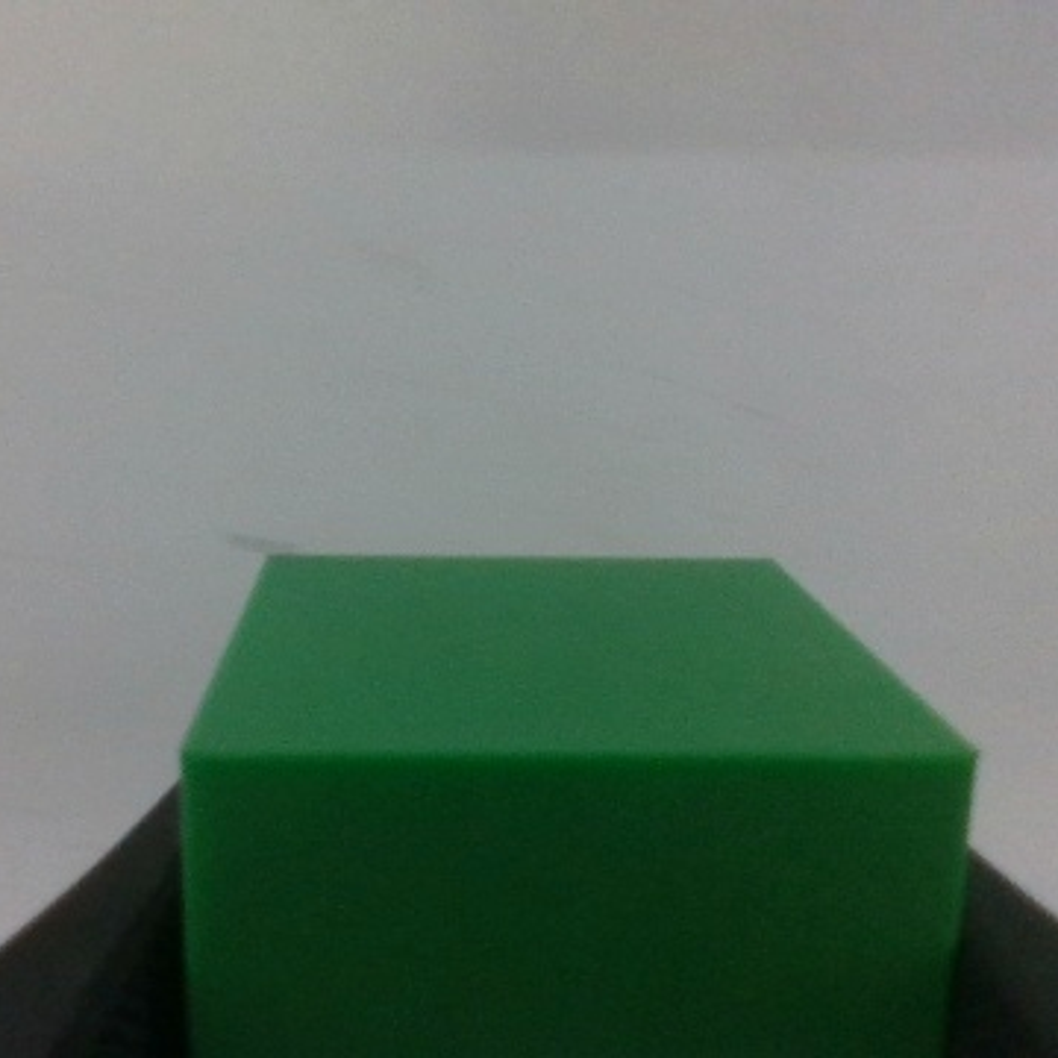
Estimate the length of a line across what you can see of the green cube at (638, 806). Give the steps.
True size ≈ 6.2 cm
Opposite edges: (183, 806), (971, 806)
Size in pixels = 971 − 183 = 788 px
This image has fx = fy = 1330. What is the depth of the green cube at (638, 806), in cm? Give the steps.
Distance from the camera = focal length × true size ÷ size in pixels = 1330 × 6.2 ÷ 788 = 10.5 cm
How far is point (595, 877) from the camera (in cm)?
10.2
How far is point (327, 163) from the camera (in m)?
0.255
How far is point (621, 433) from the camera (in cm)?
26.4
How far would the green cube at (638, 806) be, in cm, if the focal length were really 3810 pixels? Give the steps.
Distance from the camera = focal length × true size ÷ size in pixels = 3810 × 6.2 ÷ 788 = 30.0 cm
